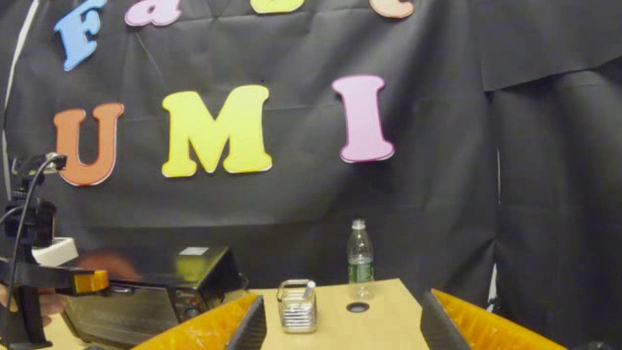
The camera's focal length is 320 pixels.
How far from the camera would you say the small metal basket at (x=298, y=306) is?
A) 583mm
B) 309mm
A

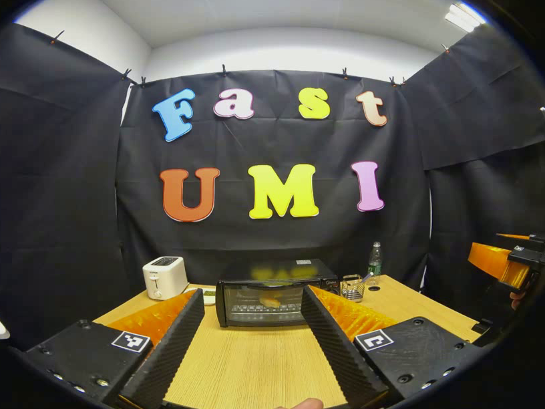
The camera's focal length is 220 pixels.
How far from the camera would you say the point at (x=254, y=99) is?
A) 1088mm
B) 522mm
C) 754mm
A

